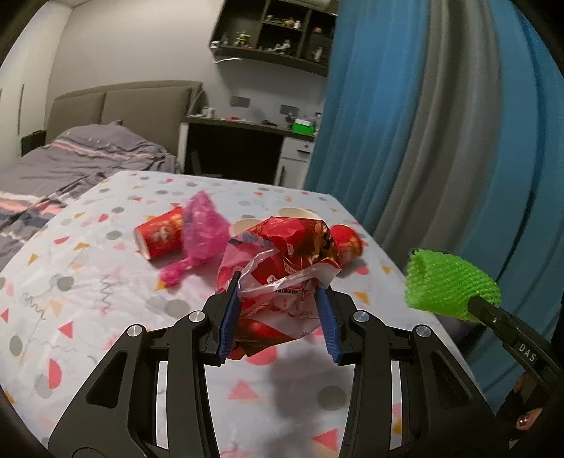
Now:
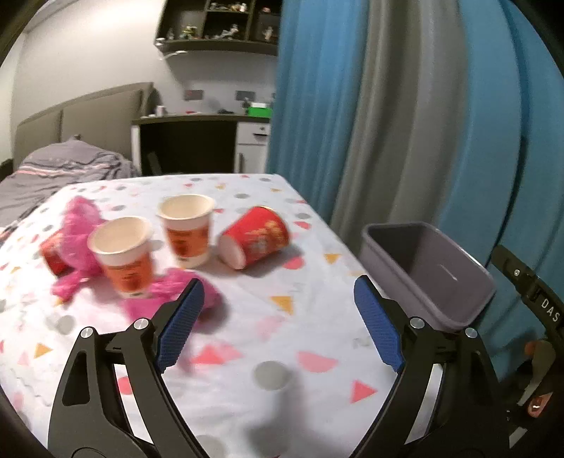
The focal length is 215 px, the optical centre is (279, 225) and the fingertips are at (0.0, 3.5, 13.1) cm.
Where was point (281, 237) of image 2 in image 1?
[358, 250]
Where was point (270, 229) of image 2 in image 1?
[353, 243]
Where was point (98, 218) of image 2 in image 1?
[221, 216]
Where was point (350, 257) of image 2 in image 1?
[398, 271]
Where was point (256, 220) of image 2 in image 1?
[343, 235]
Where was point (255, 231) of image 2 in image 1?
[344, 244]
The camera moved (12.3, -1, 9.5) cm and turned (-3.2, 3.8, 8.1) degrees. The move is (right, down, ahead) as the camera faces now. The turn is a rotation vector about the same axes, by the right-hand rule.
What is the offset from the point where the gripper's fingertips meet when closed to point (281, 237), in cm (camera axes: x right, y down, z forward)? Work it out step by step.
Same point in image 1: (358, 250)
Lens distortion: too large to triangulate
Depth: about 29.7 cm
Right of the camera = (x - centre x) * depth / focal length = (281 - 279) * 29.7 / 215 = 0.3 cm
Down from the camera = (y - centre y) * depth / focal length = (237 - 225) * 29.7 / 215 = 1.7 cm
Offset = (right, down, depth) - fingertips = (0.3, 1.7, 29.7) - (0.0, 3.5, 13.1) = (0.3, -1.8, 16.6) cm
Is that point where the fingertips would close? no
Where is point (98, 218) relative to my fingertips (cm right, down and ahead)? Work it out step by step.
Same point in image 1: (221, 216)
Lens distortion: too large to triangulate
Depth: about 19.9 cm
Right of the camera: about -22.8 cm
Down from the camera: about -0.8 cm
Offset = (right, down, depth) - fingertips = (-22.8, -0.8, 19.9) - (0.0, 3.5, 13.1) = (-22.8, -4.3, 6.8) cm
Is that point where the fingertips would close? no
